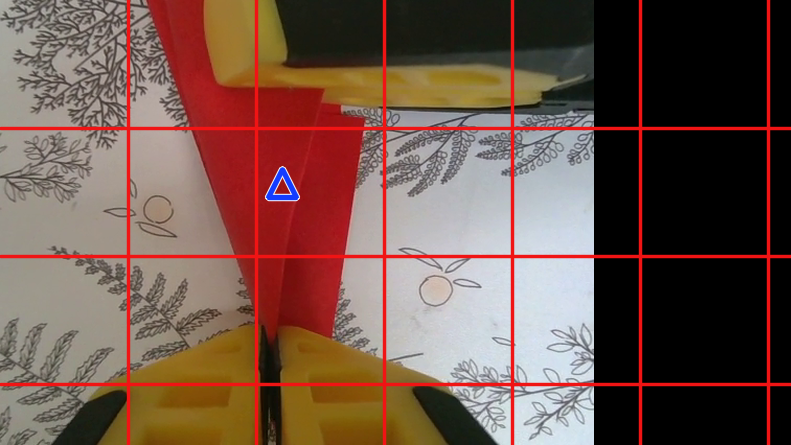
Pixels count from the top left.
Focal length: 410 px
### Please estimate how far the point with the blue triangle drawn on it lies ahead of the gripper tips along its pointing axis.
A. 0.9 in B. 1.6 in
A

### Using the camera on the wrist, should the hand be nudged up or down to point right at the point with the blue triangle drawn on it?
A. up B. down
A

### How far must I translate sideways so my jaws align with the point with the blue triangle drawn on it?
Right: 0.1 in.

